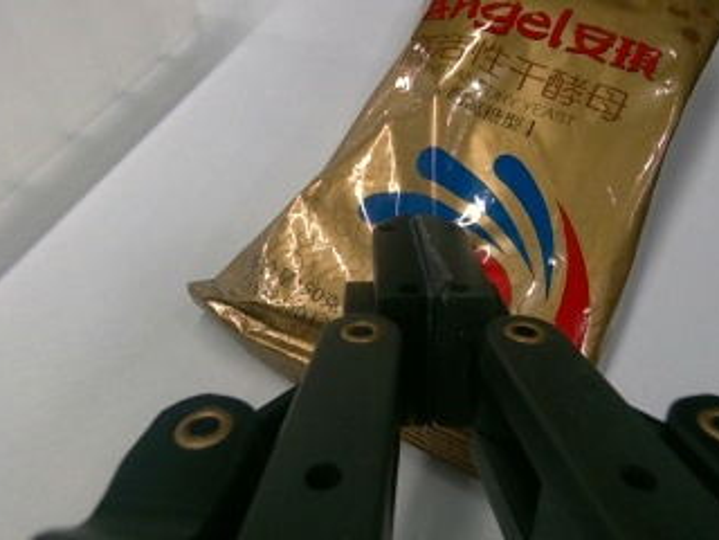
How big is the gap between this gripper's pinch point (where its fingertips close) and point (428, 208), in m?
0.017

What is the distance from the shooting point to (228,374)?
0.122 metres

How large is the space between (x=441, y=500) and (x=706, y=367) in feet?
0.234

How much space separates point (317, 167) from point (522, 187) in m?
0.070

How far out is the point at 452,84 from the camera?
0.409 feet

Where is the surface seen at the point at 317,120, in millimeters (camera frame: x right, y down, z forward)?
(-14, -52, 171)

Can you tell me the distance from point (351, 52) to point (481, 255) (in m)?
0.119

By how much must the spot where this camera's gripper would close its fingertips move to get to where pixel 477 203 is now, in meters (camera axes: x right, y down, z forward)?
(0.013, -0.018, 0.002)

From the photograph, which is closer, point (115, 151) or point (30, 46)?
point (30, 46)

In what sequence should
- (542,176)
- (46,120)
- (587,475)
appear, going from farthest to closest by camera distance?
1. (46,120)
2. (542,176)
3. (587,475)

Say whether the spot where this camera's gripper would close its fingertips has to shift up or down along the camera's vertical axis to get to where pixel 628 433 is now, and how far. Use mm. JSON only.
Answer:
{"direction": "down", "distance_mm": 16}

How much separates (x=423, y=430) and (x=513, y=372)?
38 millimetres

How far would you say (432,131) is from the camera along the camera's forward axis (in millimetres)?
120

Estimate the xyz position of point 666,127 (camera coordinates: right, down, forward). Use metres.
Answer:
(0.078, -0.036, 0.119)

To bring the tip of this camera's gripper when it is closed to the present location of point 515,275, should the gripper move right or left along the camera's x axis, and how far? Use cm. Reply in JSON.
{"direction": "right", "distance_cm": 1.9}

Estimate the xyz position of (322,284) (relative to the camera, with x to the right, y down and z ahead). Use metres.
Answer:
(-0.008, 0.003, 0.107)

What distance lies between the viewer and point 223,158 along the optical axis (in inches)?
6.47

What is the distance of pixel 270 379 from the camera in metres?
0.118

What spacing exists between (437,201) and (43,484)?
10.9cm

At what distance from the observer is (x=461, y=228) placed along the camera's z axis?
0.105 m

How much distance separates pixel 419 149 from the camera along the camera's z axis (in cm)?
11.9

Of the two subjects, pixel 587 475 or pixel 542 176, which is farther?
pixel 542 176

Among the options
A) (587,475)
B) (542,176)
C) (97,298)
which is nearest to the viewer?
(587,475)

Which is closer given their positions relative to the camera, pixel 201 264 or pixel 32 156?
pixel 201 264

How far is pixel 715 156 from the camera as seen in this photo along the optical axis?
0.149 m

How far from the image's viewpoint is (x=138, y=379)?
0.123 m

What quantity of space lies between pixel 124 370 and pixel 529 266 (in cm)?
10.2
